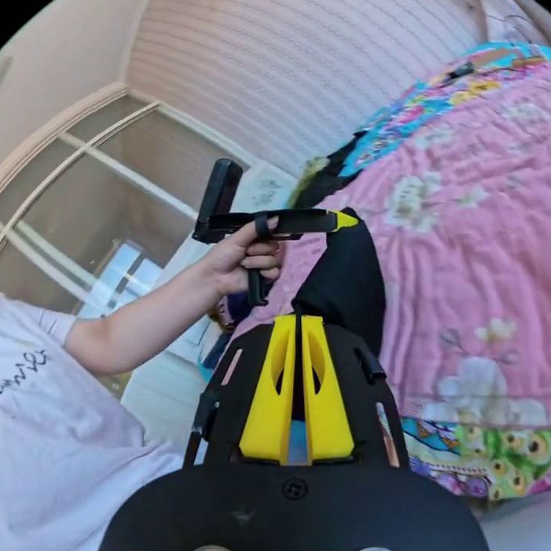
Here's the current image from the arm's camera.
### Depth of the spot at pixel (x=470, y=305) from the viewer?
16.8 centimetres

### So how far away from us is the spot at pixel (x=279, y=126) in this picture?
165.6 centimetres

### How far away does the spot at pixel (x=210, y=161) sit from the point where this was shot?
179.1 centimetres

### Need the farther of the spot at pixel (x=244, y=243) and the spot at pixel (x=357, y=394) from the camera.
the spot at pixel (x=244, y=243)

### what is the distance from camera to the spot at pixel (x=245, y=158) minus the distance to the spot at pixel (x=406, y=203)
150.8 centimetres

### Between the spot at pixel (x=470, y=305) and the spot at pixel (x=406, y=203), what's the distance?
28.8 centimetres

